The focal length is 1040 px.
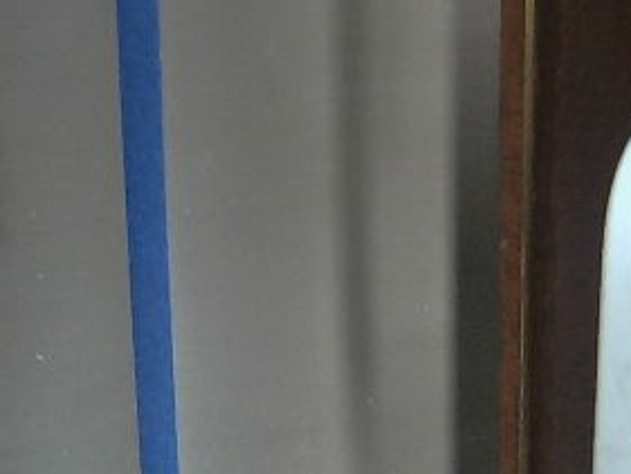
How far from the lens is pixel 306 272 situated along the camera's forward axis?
268 mm

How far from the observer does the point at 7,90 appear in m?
0.231

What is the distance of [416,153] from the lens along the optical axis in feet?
0.900

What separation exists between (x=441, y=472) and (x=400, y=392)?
0.029 metres

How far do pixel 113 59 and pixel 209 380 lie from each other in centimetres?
8.3

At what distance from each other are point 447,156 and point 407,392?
0.065 metres

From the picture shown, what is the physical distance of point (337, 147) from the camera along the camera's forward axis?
10.43 inches

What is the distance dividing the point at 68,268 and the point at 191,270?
0.100 ft

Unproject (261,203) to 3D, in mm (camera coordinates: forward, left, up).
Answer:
(260, 14, 8)

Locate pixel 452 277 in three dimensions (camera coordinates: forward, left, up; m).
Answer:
(0.286, -0.037, -0.011)

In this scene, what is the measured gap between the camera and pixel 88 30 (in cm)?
23.6

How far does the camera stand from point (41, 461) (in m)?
0.249

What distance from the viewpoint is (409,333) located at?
283 millimetres

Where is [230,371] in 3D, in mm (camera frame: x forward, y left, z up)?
(265, 22, -35)

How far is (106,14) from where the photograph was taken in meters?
0.237

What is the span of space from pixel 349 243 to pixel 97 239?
0.066 m

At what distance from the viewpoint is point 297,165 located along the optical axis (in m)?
0.262

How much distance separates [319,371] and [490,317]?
5.2cm
